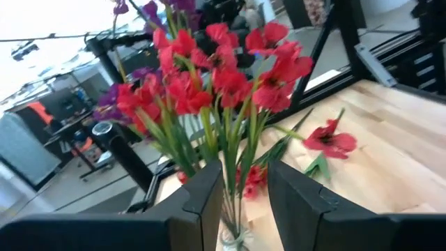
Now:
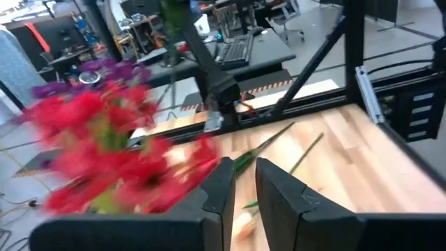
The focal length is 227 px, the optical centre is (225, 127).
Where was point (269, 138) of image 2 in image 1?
[294, 126]
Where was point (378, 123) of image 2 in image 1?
[392, 86]
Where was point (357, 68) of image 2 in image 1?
[356, 46]
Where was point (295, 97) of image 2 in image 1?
[306, 89]
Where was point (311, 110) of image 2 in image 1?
[325, 94]
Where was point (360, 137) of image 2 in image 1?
[380, 100]
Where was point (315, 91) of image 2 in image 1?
[323, 80]
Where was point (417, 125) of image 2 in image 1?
[427, 87]
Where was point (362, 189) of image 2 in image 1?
[401, 136]
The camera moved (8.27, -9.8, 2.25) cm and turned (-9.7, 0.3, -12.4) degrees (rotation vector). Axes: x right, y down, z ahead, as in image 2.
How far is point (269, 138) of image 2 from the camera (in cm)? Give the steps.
In image 1: (294, 126)
Lens distortion: small
Corrected for the turn = (294, 126) rotated by (9.7, -0.3, 12.4) degrees = (296, 102)
Disparity in y = 102 - 138 = -36 px
Pixels from centre = 102 - 127 = -25 px
Depth = (focal length * move down - pixels from centre * move ahead) / disparity = (227 * (-9.8) - (-25) * 2.25) / (-36) = (-2224.6 - (-56.25)) / (-36) = -2168.35 / (-36) = 60.2 cm
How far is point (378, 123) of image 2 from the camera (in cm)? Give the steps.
In image 1: (392, 86)
Lens distortion: small
Corrected for the turn = (392, 86) rotated by (9.7, -0.3, 12.4) degrees = (405, 84)
Disparity in y = 84 - 123 = -39 px
Pixels from centre = 84 - 127 = -43 px
Depth = (focal length * move down - pixels from centre * move ahead) / disparity = (227 * (-9.8) - (-43) * 2.25) / (-39) = (-2224.6 - (-96.75)) / (-39) = -2127.85 / (-39) = 54.6 cm
